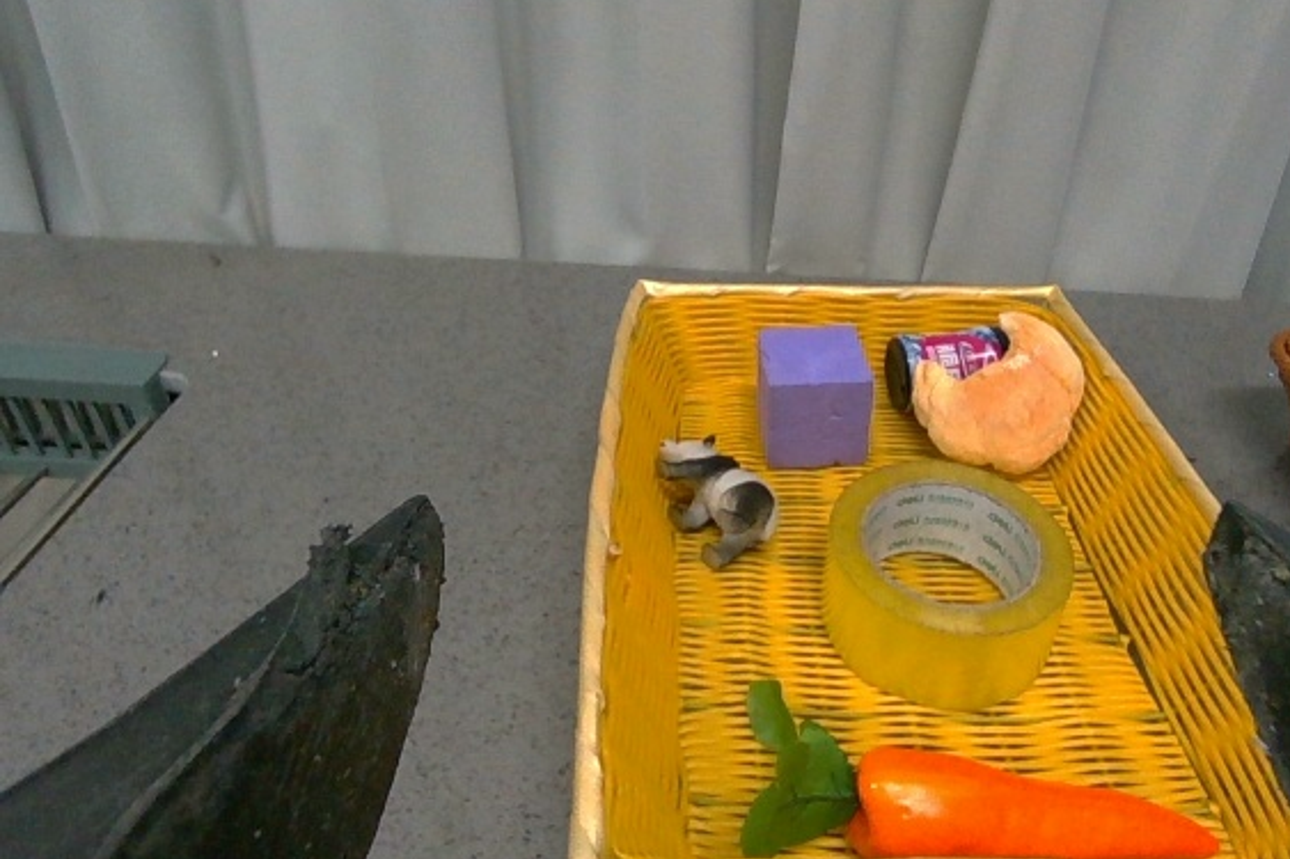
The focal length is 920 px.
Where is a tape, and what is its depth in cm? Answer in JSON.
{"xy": [945, 653], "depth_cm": 37.5}
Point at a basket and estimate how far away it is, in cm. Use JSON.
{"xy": [1133, 706], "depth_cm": 39.9}
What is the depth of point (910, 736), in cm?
38.4
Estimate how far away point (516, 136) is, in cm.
69.5
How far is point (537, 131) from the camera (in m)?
0.697
